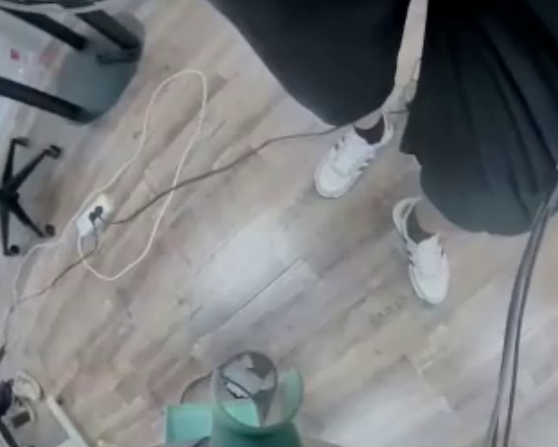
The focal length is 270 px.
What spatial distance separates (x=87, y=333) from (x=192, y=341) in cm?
57.3

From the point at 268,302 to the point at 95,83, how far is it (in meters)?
1.21

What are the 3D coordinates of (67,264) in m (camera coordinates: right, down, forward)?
(-0.955, 0.134, 1.012)

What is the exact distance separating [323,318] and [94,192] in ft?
3.36

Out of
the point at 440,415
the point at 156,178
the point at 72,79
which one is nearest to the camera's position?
the point at 440,415

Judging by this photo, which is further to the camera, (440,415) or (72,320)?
(72,320)

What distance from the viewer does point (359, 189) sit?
795mm

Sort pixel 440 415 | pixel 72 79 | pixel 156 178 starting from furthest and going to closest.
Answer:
pixel 72 79
pixel 156 178
pixel 440 415

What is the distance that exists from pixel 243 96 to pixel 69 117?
0.82 meters

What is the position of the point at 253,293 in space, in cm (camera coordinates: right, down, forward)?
(-7.6, 21.5, 81.7)

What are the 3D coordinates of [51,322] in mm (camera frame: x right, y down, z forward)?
(-1150, 430, 1020)

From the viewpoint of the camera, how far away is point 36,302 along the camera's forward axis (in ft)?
3.47

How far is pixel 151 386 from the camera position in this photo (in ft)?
2.81

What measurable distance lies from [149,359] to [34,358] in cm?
93.5

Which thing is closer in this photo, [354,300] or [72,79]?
[354,300]

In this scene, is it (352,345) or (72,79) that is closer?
(352,345)

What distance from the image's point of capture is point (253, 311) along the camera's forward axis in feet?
2.66

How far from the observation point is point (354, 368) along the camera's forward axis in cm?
72.8

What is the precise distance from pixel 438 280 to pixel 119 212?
1.10 meters

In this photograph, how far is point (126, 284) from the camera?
92.0 cm

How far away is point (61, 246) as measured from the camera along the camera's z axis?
40.58 inches

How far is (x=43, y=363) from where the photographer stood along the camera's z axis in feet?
3.36

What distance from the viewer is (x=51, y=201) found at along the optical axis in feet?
3.54
